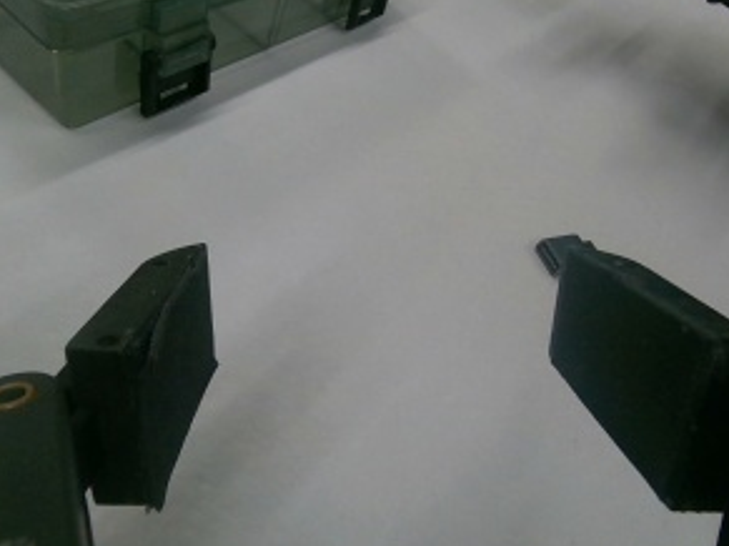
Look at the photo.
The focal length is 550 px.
Of the spot at (x=176, y=219) and the spot at (x=720, y=83), the more remote from the camera is the spot at (x=720, y=83).
The box near (x=108, y=38) has a depth from the camera of 15.2 cm.
Comparing how far the spot at (x=574, y=194) and the spot at (x=71, y=229) are from the camera, the farther is the spot at (x=574, y=194).
